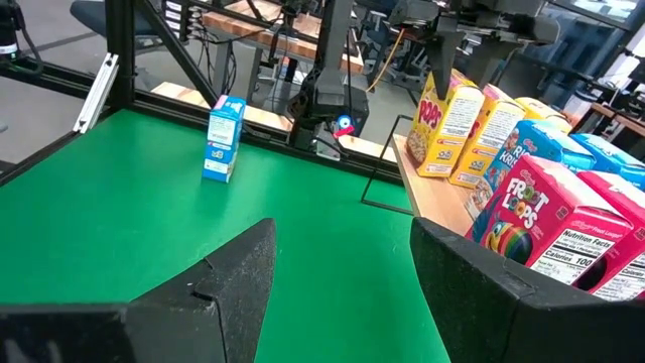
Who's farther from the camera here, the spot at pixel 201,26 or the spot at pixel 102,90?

The spot at pixel 201,26

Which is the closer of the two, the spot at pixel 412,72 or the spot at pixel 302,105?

The spot at pixel 302,105

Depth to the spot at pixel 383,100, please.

3.881 m

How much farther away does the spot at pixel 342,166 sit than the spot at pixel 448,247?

0.607 m

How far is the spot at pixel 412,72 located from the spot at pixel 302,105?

4.251 m

